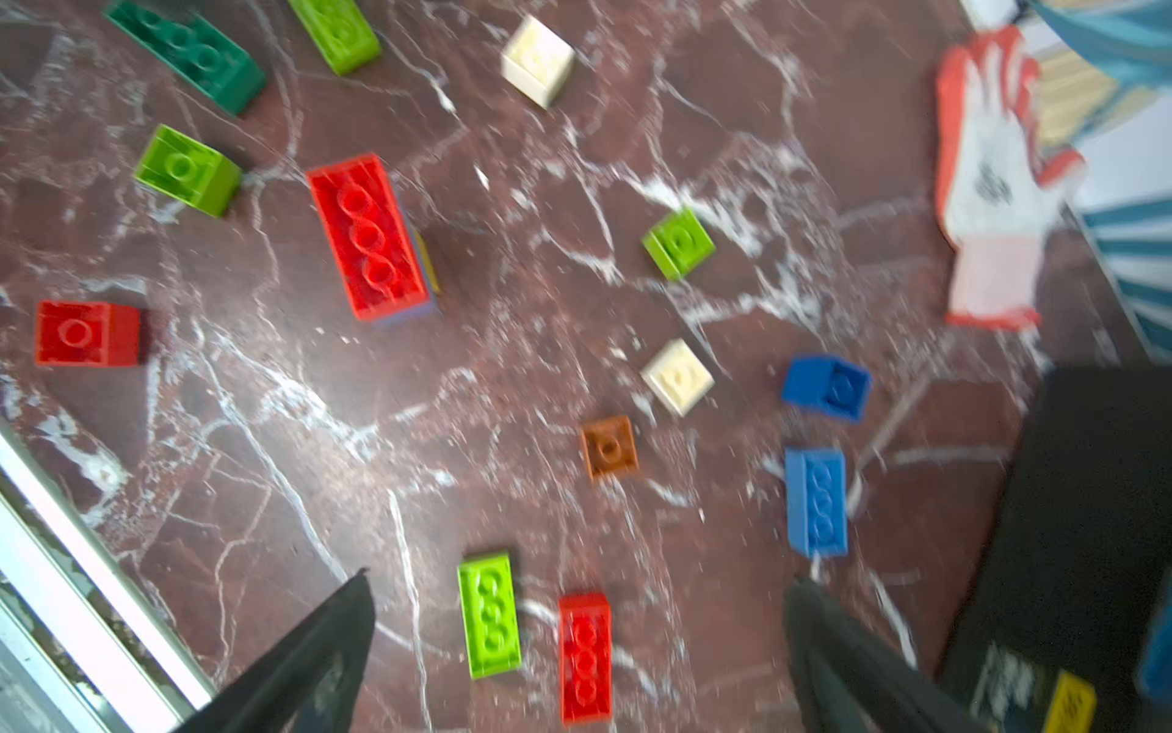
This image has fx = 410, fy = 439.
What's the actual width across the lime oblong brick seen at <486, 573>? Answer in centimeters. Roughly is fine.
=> 3 centimeters.
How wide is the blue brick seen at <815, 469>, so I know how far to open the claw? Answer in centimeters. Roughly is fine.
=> 4 centimeters.
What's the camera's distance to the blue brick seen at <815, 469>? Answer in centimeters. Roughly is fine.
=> 29 centimeters.
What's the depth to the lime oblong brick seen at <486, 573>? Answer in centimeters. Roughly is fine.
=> 26 centimeters.
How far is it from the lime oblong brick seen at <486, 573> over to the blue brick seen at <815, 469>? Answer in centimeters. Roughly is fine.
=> 23 centimeters.
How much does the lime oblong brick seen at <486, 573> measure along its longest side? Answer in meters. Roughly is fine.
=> 0.07 meters.
